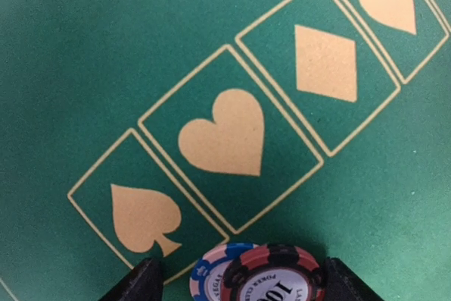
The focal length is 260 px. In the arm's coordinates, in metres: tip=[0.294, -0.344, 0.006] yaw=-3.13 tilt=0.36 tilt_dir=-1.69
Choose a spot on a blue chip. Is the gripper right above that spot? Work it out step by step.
Blue chip: at (206, 278)
Going straight down, the gripper lands at: (240, 273)
Error right in the image ≈ -0.014 m
Error up in the image ≈ 0.000 m
Image right, in the arm's axes = (cos(yaw), sin(yaw)) = (cos(-3.13), sin(-3.13)) = (-1.000, -0.012)
Image up, in the arm's axes = (-sin(yaw), cos(yaw)) = (0.012, -1.000)
Move = error right × image right + error up × image up = -0.014 × (-1.000, -0.012) + 0.000 × (0.012, -1.000) = (0.014, 0.000) m
Goal = tip + move = (0.294, -0.344) + (0.014, 0.000) = (0.308, -0.344) m
Distance to move = √(0.014² + 0.000²) = 0.014 m
Lined up (within 0.02 m)? 0.014 < 0.02, so yes
